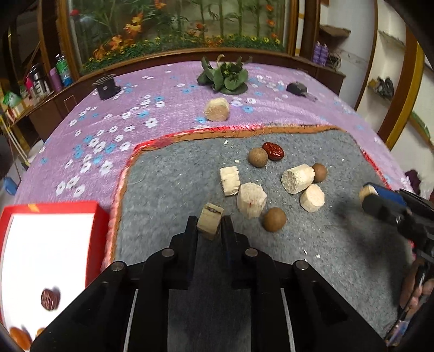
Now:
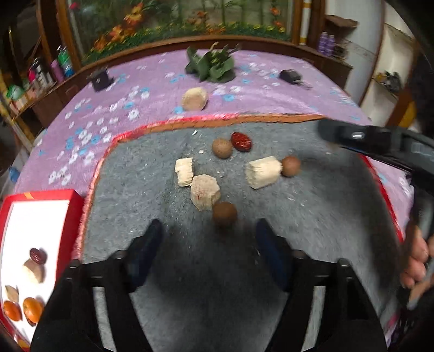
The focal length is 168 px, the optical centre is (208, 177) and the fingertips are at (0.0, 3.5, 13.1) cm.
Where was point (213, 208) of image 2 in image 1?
[261, 215]
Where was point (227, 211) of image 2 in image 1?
[280, 216]
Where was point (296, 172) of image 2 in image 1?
[324, 178]
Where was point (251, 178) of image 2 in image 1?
[289, 184]
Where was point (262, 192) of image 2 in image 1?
[299, 197]
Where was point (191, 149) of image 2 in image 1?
[226, 159]
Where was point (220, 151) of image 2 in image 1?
[259, 160]
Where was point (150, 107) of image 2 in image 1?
[169, 116]
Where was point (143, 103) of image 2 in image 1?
[160, 112]
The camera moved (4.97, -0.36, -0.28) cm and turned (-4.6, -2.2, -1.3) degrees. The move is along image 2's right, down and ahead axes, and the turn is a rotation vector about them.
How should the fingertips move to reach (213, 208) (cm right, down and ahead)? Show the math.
Match in image 1: (261, 215)
Lens distortion: small
With the camera's turn undone = (261, 215) rotated by (4.6, 2.2, 1.3) degrees = (267, 203)
Disparity in x = 267 - 213 = 54 px
Pixels from centre = 267 - 208 = 59 px
Depth = (focal length · move right - pixels from centre · move ahead) / disparity = (168 · 4.97 - 59 · (-0.28)) / 54 = (834.96 - (-16.52)) / 54 = 851.48 / 54 = 15.8 cm
Right of the camera = (x - centre x) · depth / focal length = (213 - 208) · 15.8 / 168 = 0.5 cm
Down from the camera = (y - centre y) · depth / focal length = (208 - 177) · 15.8 / 168 = 2.9 cm
From the fingertips = (right, down, depth) - fingertips = (0.5, 2.9, 15.8) - (0.0, 3.5, 13.1) = (0.5, -0.6, 2.7) cm
Between the fingers? no
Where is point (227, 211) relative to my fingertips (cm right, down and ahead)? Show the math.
Match in image 1: (280, 216)
Lens distortion: too large to triangulate
Depth ≈ 13.4 cm
Right of the camera = (x - centre x) · depth / focal length = (227 - 208) · 13.4 / 168 = 1.5 cm
Down from the camera = (y - centre y) · depth / focal length = (211 - 177) · 13.4 / 168 = 2.7 cm
From the fingertips = (right, down, depth) - fingertips = (1.5, 2.7, 13.4) - (0.0, 3.5, 13.1) = (1.5, -0.8, 0.3) cm
Between the fingers? maybe
